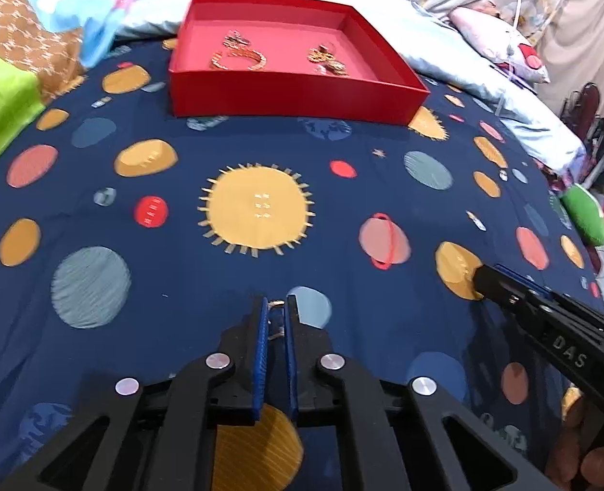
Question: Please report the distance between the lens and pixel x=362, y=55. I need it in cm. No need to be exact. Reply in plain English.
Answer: About 34 centimetres.

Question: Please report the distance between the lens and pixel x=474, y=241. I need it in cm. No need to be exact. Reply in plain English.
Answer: About 21 centimetres.

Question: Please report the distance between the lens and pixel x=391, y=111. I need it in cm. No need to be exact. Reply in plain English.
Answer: About 26 centimetres.

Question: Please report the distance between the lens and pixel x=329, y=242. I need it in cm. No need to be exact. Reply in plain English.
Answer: About 18 centimetres.

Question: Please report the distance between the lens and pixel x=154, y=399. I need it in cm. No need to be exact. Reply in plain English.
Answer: About 7 centimetres.

